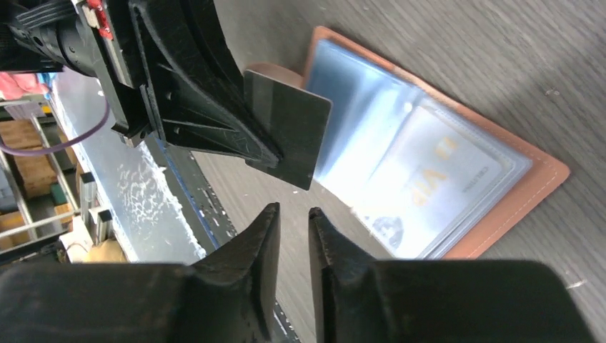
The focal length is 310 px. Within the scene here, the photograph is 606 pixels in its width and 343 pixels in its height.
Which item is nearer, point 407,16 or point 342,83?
point 407,16

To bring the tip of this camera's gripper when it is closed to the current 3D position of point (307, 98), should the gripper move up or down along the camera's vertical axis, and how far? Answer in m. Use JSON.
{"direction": "up", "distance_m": 0.061}

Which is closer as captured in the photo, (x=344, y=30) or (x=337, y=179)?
(x=344, y=30)

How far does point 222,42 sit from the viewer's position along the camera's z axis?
0.598 feet

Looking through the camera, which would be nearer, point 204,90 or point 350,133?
point 204,90

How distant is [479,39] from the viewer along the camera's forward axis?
0.490 feet

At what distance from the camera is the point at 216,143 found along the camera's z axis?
8.48 inches

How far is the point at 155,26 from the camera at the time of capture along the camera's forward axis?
0.470 feet

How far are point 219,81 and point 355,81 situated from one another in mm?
81

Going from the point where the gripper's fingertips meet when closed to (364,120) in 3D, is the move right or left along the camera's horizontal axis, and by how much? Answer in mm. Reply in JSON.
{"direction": "right", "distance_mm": 44}

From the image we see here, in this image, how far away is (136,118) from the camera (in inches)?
7.70

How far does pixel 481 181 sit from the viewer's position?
0.15 m

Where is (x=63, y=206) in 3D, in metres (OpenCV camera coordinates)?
(-2.623, 0.342, 3.397)

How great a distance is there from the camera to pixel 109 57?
0.16 metres

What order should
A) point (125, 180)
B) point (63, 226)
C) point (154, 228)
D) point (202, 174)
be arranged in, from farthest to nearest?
point (63, 226) → point (125, 180) → point (154, 228) → point (202, 174)

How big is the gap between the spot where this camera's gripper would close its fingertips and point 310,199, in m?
0.12

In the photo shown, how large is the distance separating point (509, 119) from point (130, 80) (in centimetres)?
19.4

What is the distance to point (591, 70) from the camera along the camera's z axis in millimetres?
127

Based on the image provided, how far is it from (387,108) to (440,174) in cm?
4.8

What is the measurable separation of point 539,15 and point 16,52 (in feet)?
0.98

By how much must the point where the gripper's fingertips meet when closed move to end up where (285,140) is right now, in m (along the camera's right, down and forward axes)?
(-0.006, -0.041, 0.053)

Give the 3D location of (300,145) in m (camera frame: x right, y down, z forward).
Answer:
(0.001, -0.019, 0.200)

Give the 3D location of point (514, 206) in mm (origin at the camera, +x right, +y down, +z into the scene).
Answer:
(111, 16, 159)

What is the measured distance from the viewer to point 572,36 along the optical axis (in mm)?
128

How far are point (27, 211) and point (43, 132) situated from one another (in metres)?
0.96

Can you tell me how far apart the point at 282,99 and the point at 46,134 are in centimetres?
445.2

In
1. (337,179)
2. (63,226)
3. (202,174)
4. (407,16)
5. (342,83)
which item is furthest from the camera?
(63,226)
